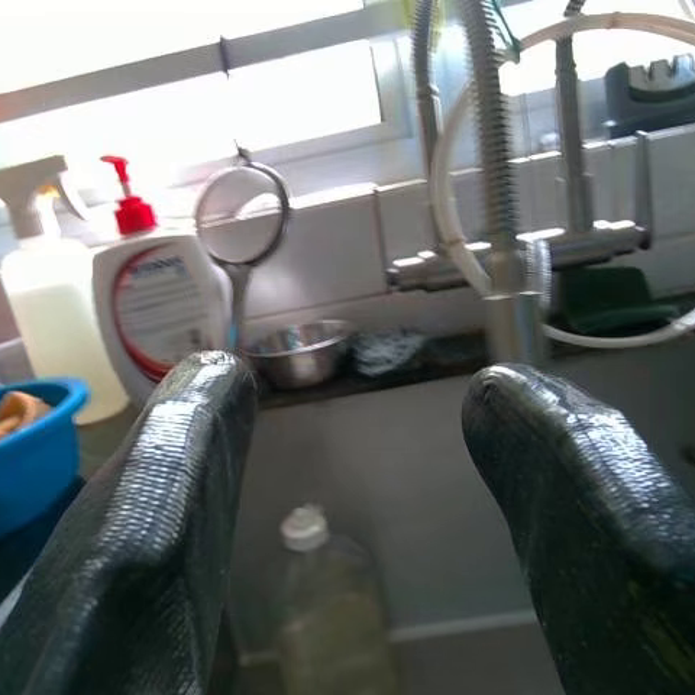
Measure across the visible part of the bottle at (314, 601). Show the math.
Actual size ≈ 7.8 cm
Opposite edges: (275, 604), (382, 596)
Apparent size = √((382 − 275)² + (604 − 596)²) = 107 px
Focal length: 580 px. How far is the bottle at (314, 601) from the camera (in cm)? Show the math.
Depth = focal length × actual size ÷ apparent size = 580 × 7.8 ÷ 107 = 42.3 cm
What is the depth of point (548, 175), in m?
0.42
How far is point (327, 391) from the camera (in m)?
0.42
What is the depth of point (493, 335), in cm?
23.4
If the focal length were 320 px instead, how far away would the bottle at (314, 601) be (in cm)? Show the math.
Depth = focal length × actual size ÷ apparent size = 320 × 7.8 ÷ 107 = 23.3 cm
